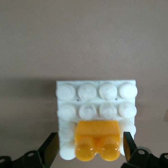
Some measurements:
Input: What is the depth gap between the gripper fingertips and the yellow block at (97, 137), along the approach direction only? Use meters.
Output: 0.014 m
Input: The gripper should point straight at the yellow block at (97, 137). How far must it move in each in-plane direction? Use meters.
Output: 0.007 m to the right and 0.008 m down
